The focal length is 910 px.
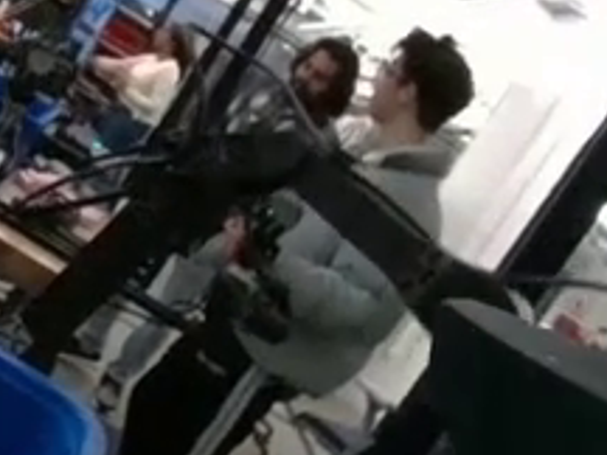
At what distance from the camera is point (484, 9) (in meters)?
5.256

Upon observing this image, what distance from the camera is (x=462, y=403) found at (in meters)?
0.110

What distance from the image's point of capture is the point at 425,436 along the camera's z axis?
0.936 m

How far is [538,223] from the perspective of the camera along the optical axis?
2.930 feet

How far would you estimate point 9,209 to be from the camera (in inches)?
82.82

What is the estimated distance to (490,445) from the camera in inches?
4.11

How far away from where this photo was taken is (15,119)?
2090mm

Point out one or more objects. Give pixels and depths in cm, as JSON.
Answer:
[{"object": "table", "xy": [18, 254], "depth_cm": 201.3}]

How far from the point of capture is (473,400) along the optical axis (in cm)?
10.7
